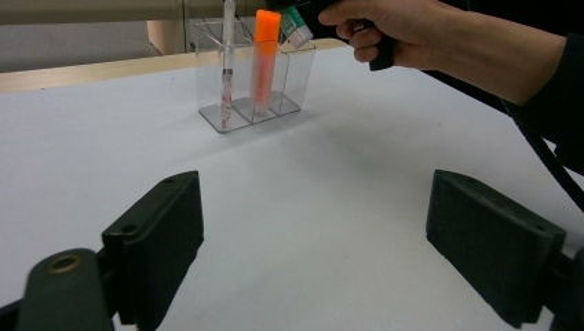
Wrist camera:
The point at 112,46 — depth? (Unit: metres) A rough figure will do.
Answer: 1.99 metres
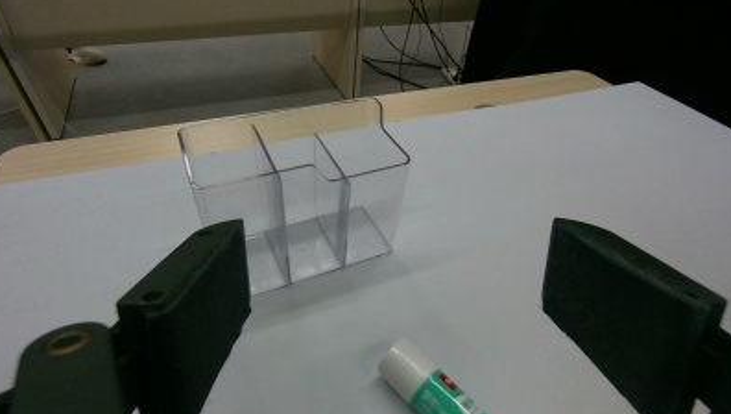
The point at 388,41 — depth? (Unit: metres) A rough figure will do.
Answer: 2.30 metres
